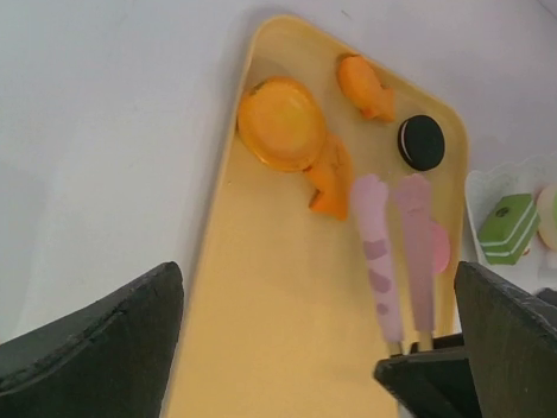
Relative to the gripper's fingertips, the closer of the green cake and the orange tart is the orange tart.
If the black round were picked up and set down at the orange tart, it would have traveled across the image to the left.
In the photo, the black round appears, relative to the orange wedge, more to the right.
the on-screen vertical direction for getting the green cake to the black round is up
